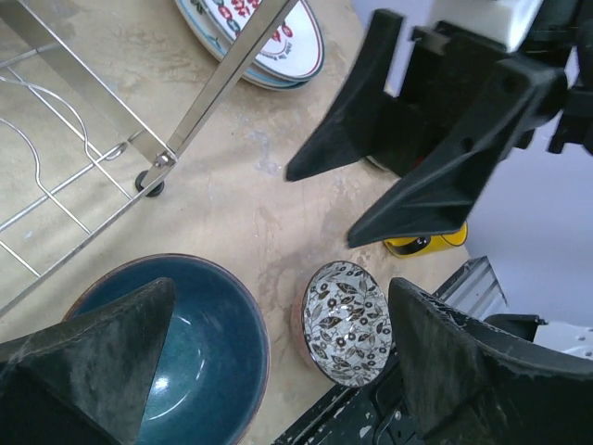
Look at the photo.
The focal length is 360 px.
What's the depth to point (114,380), in millimetres? Format: JSON
=> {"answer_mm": 99}
What's the depth to point (220,268), in millimetres? Format: JSON
=> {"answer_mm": 264}
What's the depth to point (189,165), in millimetres? Format: JSON
=> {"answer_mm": 350}
